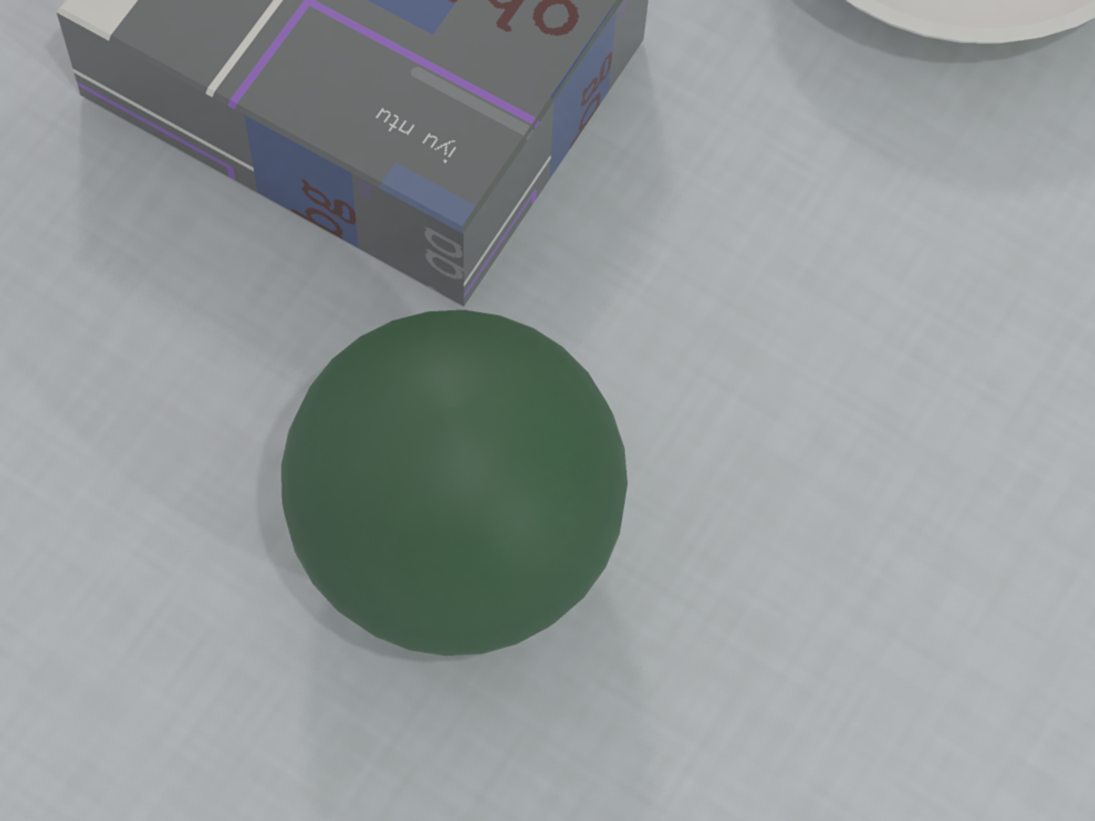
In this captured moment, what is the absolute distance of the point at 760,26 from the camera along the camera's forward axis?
473 mm

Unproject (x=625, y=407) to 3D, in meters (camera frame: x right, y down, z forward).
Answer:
(0.014, -0.001, 0.442)

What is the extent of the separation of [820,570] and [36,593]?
136 mm

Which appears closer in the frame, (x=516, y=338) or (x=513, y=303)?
(x=516, y=338)

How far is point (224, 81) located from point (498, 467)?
3.84 inches

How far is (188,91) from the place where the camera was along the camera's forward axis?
1.422ft

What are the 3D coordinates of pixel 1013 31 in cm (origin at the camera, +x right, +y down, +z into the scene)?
(8.5, -7.0, 45.2)

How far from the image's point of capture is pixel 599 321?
0.448 m

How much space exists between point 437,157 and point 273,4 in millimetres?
42

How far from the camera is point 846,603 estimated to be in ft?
1.406

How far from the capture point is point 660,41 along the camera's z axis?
0.471 m

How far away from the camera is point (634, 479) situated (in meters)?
0.436

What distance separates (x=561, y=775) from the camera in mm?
415

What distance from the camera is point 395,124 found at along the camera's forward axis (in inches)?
16.84

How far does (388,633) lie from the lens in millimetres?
394

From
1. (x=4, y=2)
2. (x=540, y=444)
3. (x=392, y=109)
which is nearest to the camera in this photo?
(x=540, y=444)

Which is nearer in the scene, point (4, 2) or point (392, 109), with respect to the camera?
point (392, 109)

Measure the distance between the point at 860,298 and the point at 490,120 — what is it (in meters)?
0.077

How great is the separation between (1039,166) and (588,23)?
0.092m

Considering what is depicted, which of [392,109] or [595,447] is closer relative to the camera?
[595,447]

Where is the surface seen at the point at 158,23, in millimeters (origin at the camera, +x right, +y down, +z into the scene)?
(-69, -68, 434)

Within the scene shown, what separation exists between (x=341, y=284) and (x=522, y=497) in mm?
86

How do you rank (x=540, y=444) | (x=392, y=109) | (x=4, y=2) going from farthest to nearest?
(x=4, y=2)
(x=392, y=109)
(x=540, y=444)
